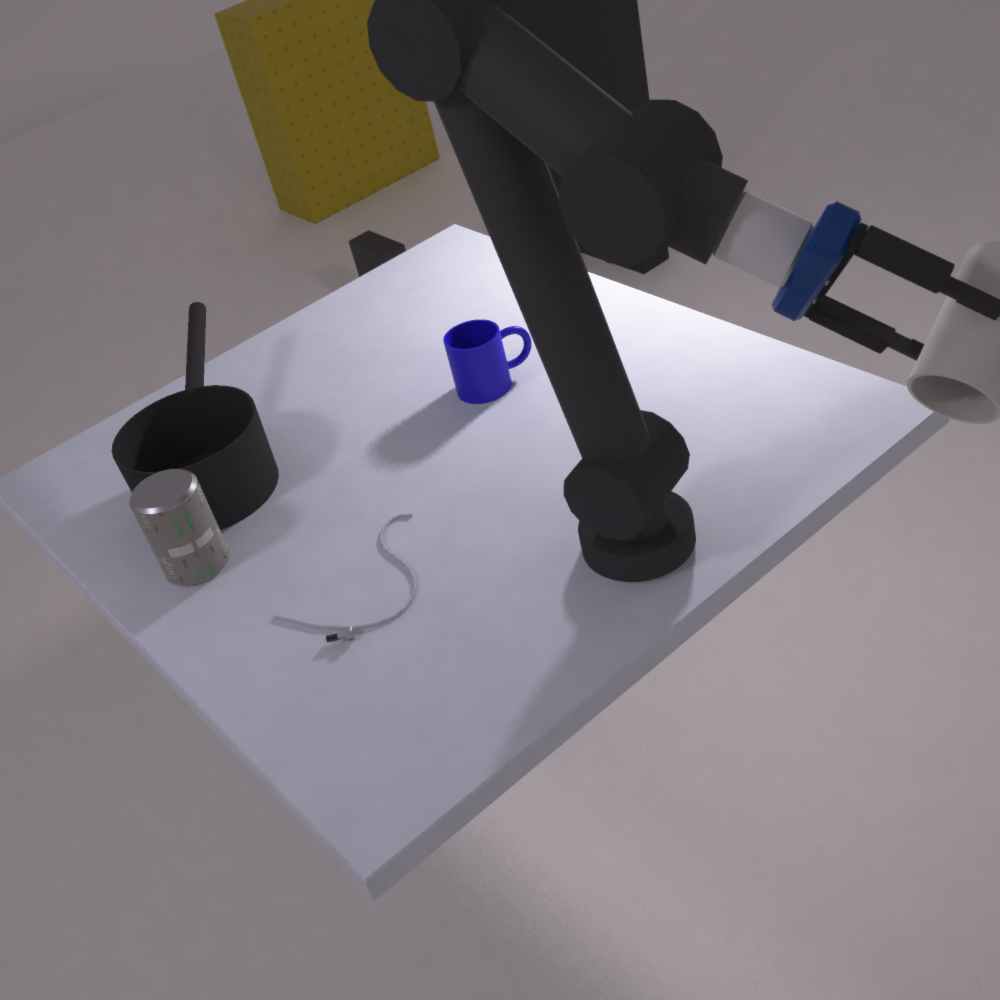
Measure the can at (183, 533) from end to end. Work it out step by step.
Actual size ≈ 12.7 cm
Edge pixels: (154, 474), (207, 580)
Size in pixels = √((207 - 154)² + (580 - 474)²) = 119 px
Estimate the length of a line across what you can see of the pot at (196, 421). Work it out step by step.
Actual size ≈ 17.1 cm
Edge pixels: (116, 462), (249, 395)
Size in pixels = √((249 - 116)² + (462 - 395)²) = 149 px
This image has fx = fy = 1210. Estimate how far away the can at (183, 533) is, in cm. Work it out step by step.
Distance from the camera = focal length × actual size / size in pixels = 1210 × 12.7 / 119 = 129.1 cm
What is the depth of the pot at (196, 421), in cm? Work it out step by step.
Distance from the camera = focal length × actual size / size in pixels = 1210 × 17.1 / 149 = 138.9 cm
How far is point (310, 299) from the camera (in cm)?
364.1
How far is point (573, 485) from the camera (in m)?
1.14
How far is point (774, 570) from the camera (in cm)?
235.1
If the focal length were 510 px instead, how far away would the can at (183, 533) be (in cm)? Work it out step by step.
Distance from the camera = focal length × actual size / size in pixels = 510 × 12.7 / 119 = 54.4 cm
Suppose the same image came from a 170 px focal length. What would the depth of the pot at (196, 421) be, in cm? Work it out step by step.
Distance from the camera = focal length × actual size / size in pixels = 170 × 17.1 / 149 = 19.5 cm
